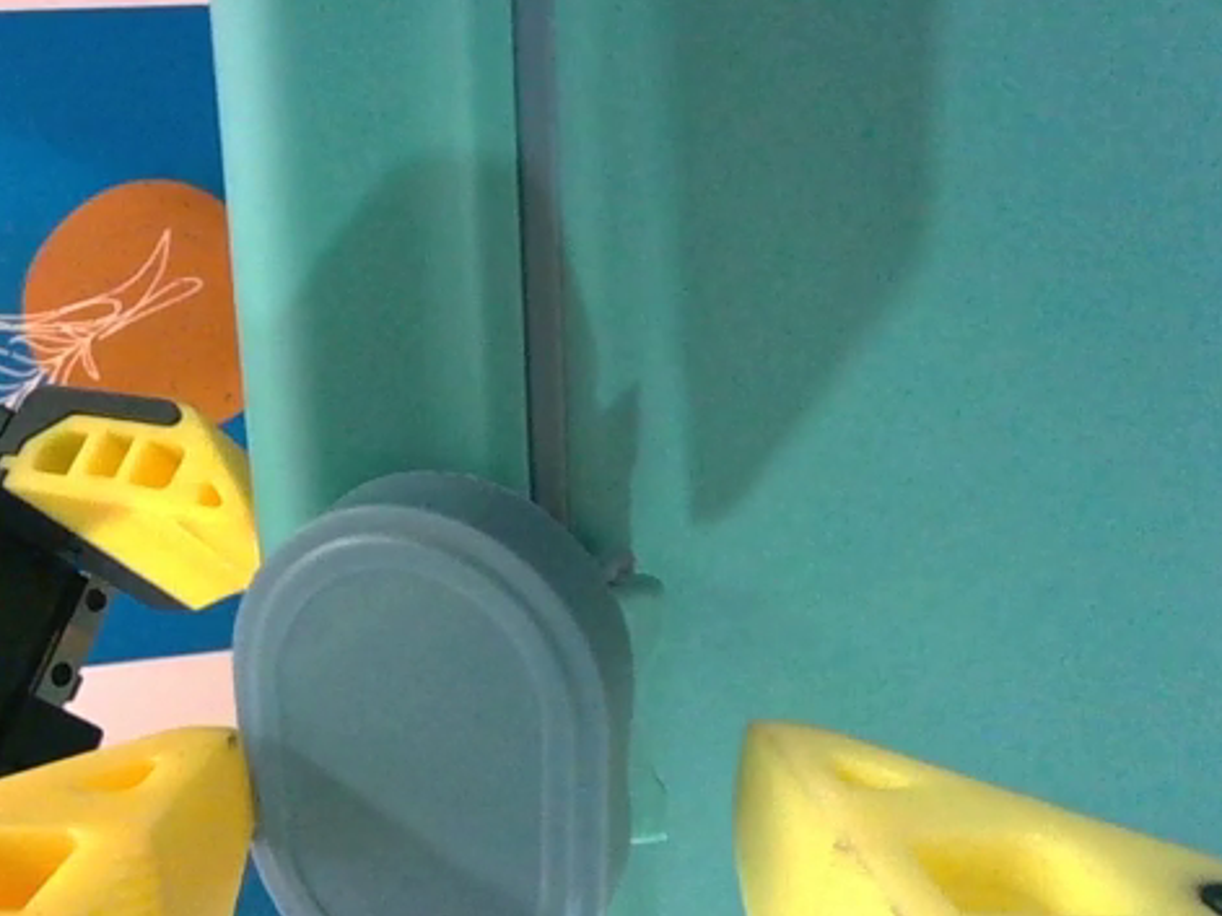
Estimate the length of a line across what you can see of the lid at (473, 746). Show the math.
True span: about 3.4 cm
Endpoints: (247, 746), (623, 746)
Apparent span = 623 - 247 = 376 px
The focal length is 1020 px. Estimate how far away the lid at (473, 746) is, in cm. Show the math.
Depth = focal length * true span / apparent span = 1020 * 3.4 / 376 = 9.2 cm
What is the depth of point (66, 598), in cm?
24.9
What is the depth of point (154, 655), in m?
0.648
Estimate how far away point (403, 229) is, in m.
0.092
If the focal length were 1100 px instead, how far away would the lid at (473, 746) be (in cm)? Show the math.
Depth = focal length * true span / apparent span = 1100 * 3.4 / 376 = 9.9 cm
